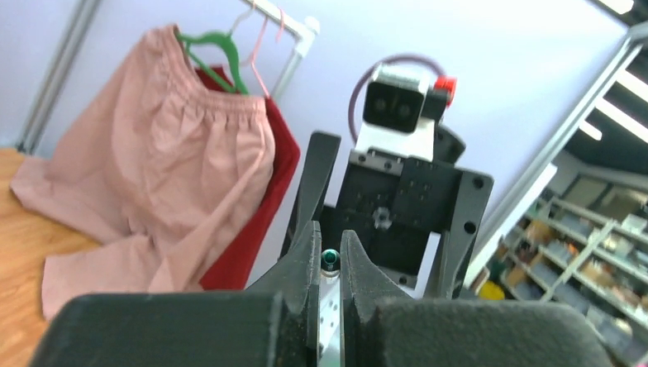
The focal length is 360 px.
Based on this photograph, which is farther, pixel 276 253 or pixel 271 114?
pixel 276 253

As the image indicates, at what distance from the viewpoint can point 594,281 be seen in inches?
157.43

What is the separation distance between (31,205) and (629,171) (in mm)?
5932

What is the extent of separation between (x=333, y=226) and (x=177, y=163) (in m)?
0.43

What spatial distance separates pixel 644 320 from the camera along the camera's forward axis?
3309 mm

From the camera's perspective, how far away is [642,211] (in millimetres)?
4019

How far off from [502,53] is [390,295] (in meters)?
0.80

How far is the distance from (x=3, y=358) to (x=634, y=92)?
14.481 feet

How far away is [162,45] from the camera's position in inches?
25.70

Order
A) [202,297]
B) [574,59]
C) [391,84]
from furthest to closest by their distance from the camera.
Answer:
[574,59] → [391,84] → [202,297]

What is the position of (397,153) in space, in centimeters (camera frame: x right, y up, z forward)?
(5.5, 2.2, 26.6)

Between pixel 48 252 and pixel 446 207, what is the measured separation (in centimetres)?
67.8

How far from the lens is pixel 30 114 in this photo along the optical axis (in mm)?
853

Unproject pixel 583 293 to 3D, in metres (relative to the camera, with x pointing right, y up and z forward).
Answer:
(3.084, -1.299, 4.075)

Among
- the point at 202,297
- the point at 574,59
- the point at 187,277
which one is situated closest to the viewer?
the point at 202,297

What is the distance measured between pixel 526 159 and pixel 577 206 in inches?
200.68

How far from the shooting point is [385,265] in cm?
26.4

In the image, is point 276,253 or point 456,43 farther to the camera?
point 276,253

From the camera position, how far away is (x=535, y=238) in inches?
198.53

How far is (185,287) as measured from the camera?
1.821 feet

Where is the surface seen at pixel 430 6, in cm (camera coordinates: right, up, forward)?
(21.9, 36.5, 73.3)

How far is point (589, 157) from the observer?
4.86 metres

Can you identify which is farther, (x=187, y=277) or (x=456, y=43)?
(x=456, y=43)
